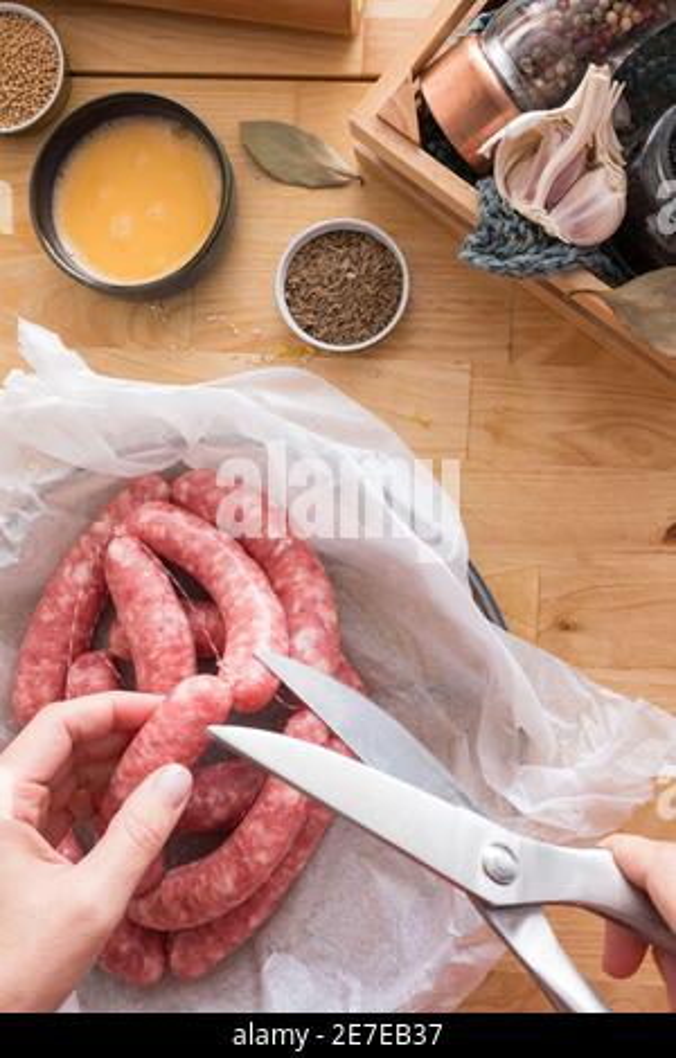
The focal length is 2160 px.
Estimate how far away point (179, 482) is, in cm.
95.2
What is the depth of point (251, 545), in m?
0.943
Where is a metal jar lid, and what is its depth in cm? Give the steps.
Pixel: (467, 100)
Edge pixels: (456, 43), (483, 169)
Size in pixels = √((483 - 456)² + (169 - 43)²) = 129 px
True size ≈ 5.5 cm
Depth = focal length × true size / size in pixels = 2160 × 5.5 / 129 = 92.1 cm
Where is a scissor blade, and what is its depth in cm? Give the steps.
Pixel: (377, 804)
Edge pixels: (210, 728), (499, 894)
Size in pixels = √((499 - 210)² + (894 - 728)²) = 333 px
True size ≈ 12.7 cm
Depth = focal length × true size / size in pixels = 2160 × 12.7 / 333 = 82.4 cm
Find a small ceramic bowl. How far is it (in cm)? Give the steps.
Pixel: (82, 131)
Edge pixels: (73, 113), (185, 287)
Size in pixels = √((185 - 73)² + (287 - 113)²) = 207 px
True size ≈ 9.4 cm
Depth = focal length × true size / size in pixels = 2160 × 9.4 / 207 = 98.1 cm
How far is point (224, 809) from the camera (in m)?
0.936
